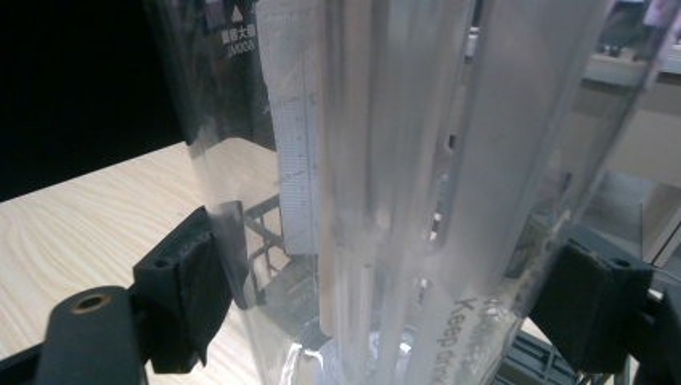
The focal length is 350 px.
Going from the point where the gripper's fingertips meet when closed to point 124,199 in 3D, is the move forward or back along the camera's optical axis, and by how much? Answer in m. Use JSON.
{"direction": "forward", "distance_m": 0.325}

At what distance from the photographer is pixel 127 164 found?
515 mm

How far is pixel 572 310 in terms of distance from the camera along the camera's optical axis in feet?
0.238

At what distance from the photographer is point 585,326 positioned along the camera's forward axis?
6.9 centimetres

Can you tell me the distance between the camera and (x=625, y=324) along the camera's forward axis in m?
0.067

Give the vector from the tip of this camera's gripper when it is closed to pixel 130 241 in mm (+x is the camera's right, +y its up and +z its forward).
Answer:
(-233, -46, 261)

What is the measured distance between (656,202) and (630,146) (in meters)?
0.406

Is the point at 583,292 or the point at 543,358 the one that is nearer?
the point at 583,292

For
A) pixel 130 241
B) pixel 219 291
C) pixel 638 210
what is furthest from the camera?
pixel 638 210

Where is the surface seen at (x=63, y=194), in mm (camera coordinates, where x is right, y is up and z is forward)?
(-352, -3, 441)

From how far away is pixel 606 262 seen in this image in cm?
6.6

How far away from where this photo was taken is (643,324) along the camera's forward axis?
2.50 inches

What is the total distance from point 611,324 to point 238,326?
0.275 meters

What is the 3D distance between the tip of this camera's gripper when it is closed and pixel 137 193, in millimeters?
437

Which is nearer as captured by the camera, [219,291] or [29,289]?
[219,291]

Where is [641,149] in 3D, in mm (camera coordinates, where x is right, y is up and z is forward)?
(1018, 143, 1169)

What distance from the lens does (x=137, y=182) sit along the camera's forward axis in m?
0.476

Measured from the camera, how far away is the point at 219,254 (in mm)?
79

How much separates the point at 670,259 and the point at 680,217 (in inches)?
8.05

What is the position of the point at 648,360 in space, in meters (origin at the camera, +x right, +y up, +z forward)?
(0.055, -0.030, 0.062)

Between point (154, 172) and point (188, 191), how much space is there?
8.2 centimetres

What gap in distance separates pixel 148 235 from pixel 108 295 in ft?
1.193

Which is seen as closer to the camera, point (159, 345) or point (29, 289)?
point (159, 345)

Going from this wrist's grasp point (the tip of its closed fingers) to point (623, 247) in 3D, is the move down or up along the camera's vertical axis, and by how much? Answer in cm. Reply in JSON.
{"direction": "down", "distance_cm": 20.9}

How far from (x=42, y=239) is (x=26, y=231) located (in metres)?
0.029

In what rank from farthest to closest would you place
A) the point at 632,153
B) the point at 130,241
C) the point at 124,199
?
the point at 632,153, the point at 124,199, the point at 130,241

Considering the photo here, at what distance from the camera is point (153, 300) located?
0.214 ft
